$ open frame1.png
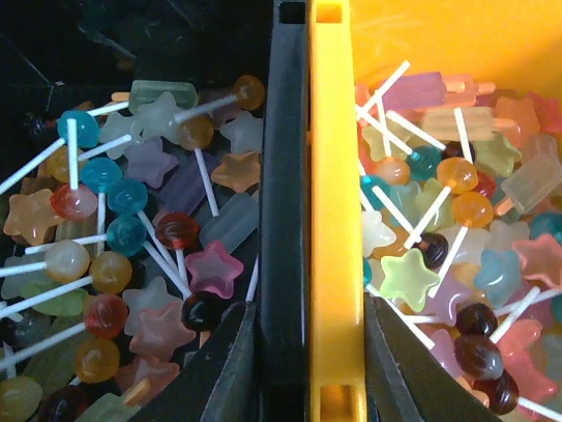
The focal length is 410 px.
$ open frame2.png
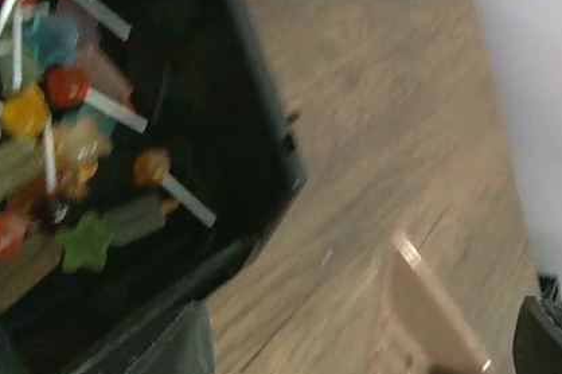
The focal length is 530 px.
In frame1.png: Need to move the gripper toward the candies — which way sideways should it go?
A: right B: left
A
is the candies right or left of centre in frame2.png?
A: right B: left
B
